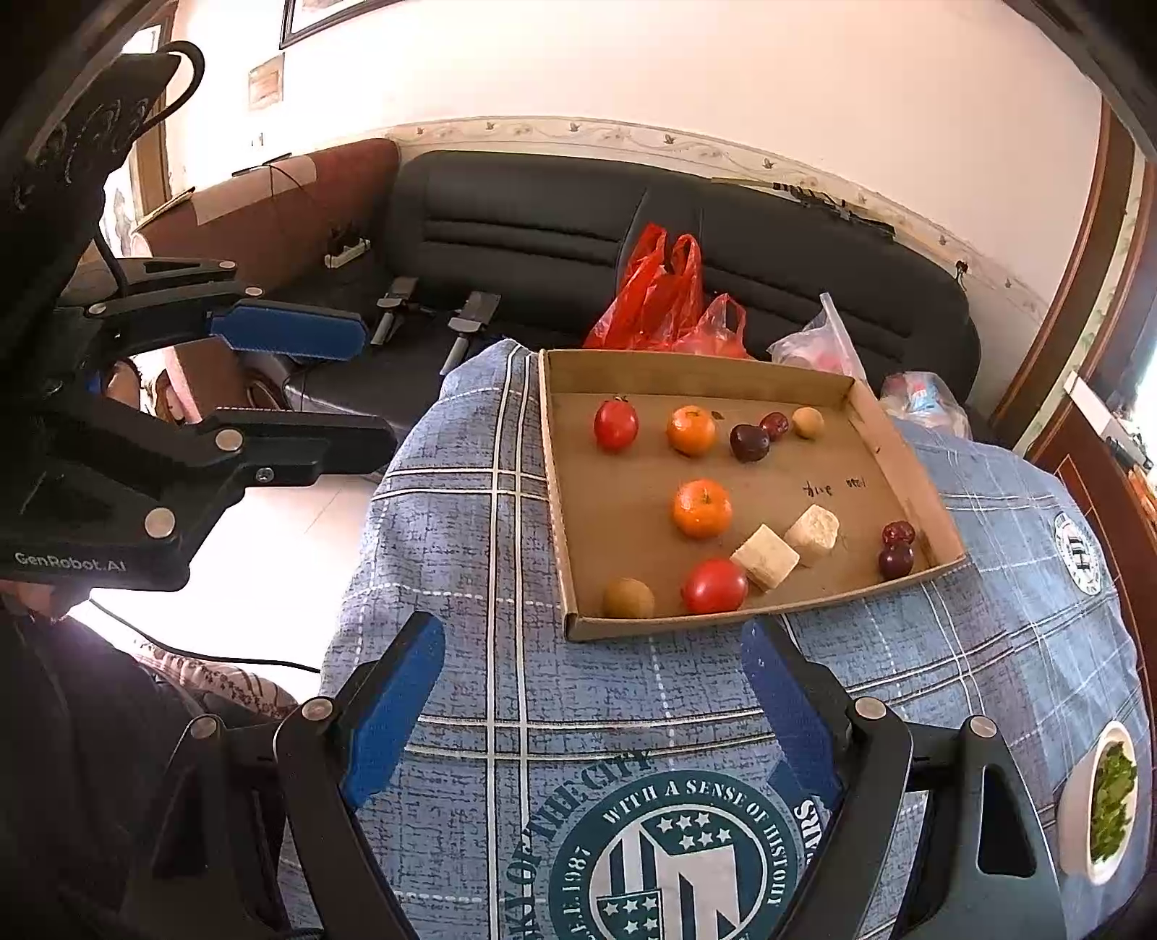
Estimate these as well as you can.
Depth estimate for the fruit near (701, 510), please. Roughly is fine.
About 25 centimetres.
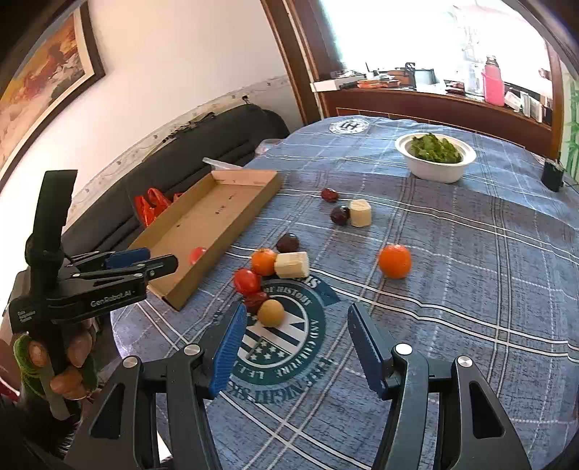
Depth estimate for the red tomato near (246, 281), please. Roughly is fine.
About 24 centimetres.
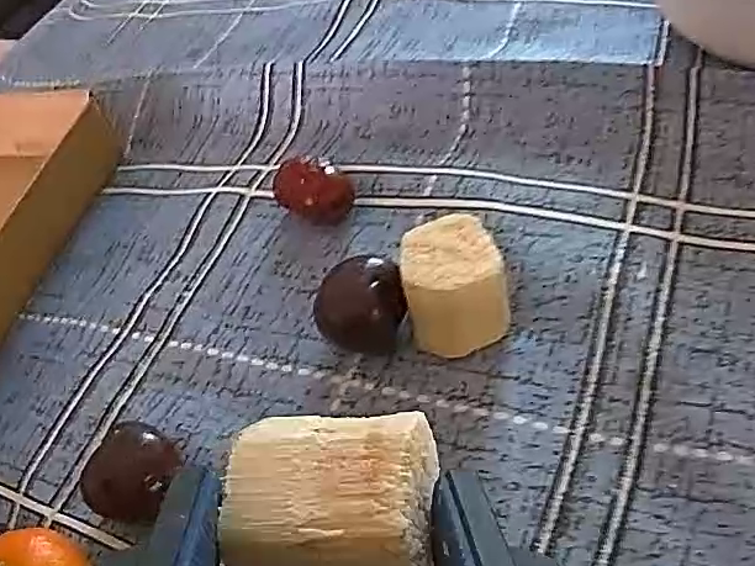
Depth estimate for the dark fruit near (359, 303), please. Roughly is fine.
About 21 centimetres.
